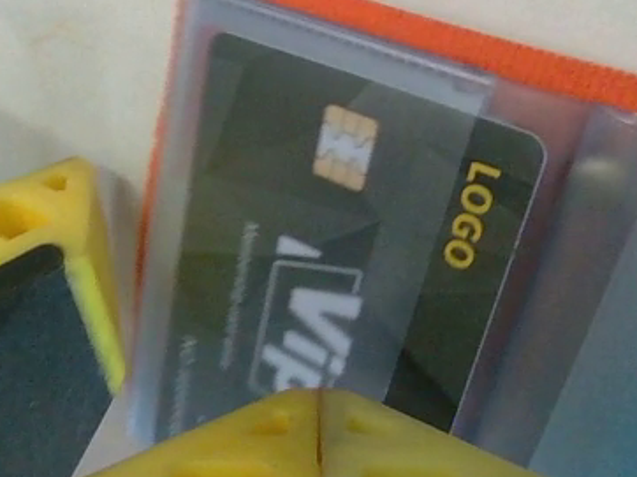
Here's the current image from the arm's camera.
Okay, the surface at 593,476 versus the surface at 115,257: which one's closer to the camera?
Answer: the surface at 593,476
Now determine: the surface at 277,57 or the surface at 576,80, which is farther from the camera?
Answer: the surface at 277,57
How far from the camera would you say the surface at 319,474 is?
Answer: 0.071 meters
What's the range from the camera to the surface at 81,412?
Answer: 0.113 meters
